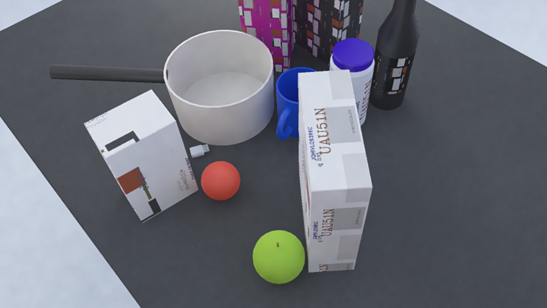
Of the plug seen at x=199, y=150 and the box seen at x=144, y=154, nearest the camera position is the box.
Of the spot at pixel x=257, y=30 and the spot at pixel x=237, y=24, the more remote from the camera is the spot at pixel x=237, y=24.
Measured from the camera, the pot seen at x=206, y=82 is 855 mm away.
